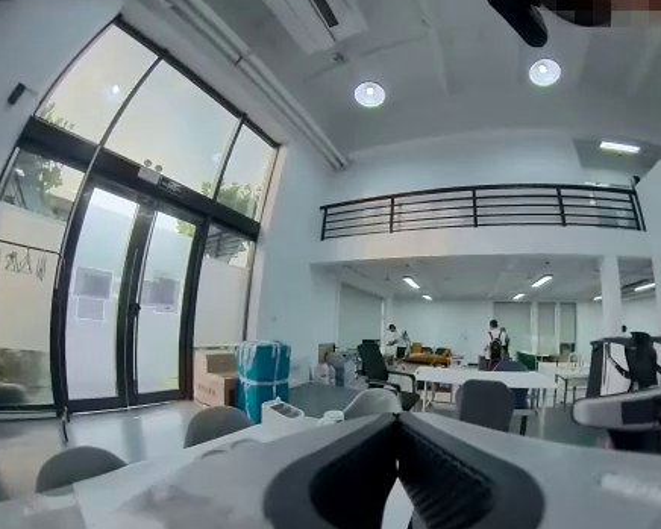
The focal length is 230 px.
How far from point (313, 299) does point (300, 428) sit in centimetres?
367.6

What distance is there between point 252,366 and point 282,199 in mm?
2687

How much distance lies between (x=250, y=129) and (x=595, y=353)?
6053mm

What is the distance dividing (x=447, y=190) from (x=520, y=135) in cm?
182.1

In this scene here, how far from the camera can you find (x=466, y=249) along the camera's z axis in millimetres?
2941

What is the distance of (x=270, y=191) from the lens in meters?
3.94

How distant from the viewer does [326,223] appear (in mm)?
4622

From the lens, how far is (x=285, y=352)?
2563mm

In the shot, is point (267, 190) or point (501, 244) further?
point (267, 190)

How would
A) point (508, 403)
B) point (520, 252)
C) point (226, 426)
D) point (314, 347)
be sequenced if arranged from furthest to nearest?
point (314, 347)
point (520, 252)
point (508, 403)
point (226, 426)

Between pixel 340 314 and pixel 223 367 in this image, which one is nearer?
pixel 223 367

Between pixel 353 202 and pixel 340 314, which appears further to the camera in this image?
pixel 340 314

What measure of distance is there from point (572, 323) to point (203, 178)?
8456 millimetres

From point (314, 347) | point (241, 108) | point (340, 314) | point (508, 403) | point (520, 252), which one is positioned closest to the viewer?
point (508, 403)

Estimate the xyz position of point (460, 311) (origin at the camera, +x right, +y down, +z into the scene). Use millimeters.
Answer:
(3402, 1209, 5306)

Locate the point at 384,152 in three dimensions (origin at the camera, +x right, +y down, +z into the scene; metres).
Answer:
(0.982, -2.278, 4.362)

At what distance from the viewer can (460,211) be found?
326.8 cm

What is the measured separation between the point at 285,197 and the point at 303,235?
29.24 inches

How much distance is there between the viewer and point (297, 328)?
4.00m

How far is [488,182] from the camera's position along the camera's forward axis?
10.195 ft

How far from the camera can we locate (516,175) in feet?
9.46

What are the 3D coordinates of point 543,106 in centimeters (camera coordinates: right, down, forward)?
(340.8, -299.2, 255.0)

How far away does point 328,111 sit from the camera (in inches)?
176.09
